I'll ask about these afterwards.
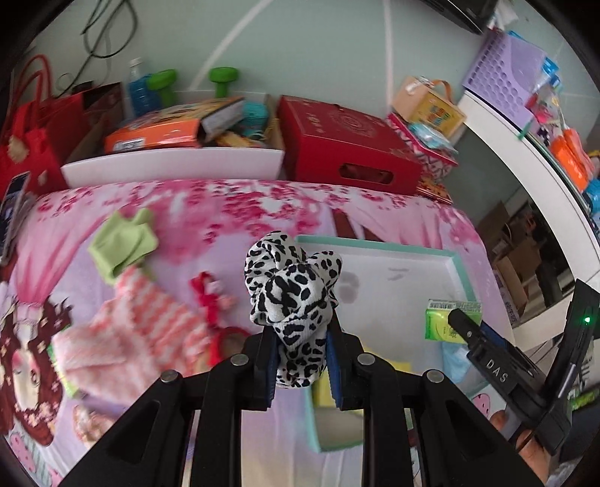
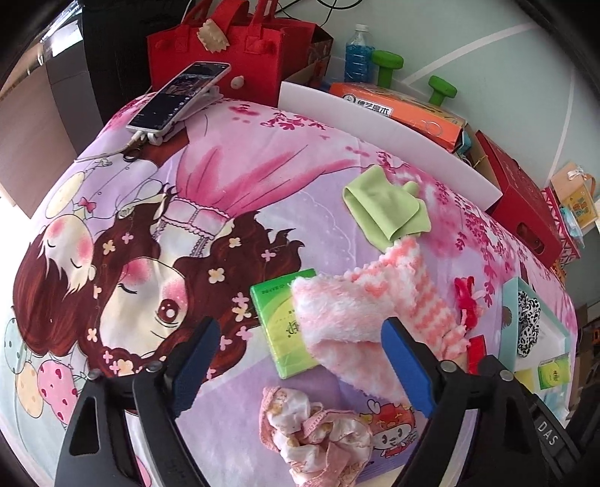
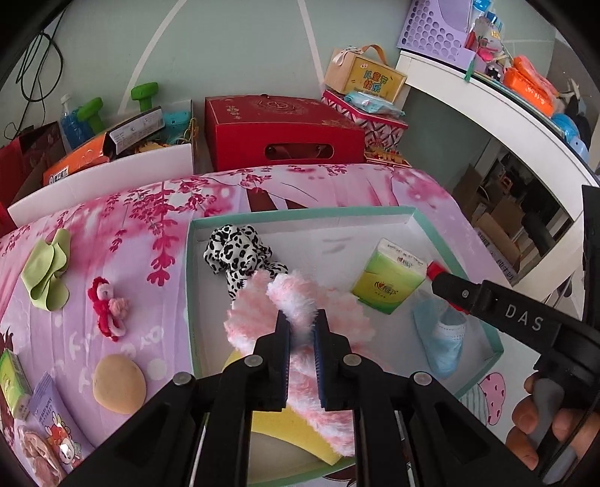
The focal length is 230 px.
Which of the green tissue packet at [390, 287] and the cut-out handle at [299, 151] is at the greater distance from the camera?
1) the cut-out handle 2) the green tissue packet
1
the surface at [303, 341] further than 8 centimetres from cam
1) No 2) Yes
2
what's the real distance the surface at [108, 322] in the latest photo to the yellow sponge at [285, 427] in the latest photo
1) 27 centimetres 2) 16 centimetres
2
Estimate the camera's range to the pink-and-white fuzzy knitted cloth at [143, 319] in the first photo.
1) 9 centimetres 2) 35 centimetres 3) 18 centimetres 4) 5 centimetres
3
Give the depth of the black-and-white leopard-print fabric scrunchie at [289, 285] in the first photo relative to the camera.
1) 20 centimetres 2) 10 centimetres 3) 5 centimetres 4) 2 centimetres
2
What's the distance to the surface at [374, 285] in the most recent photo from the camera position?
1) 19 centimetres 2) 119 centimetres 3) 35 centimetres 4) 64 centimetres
1
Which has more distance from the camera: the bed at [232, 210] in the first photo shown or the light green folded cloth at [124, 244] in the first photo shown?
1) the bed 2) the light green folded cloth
1
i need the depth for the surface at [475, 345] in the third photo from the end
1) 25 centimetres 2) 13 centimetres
2
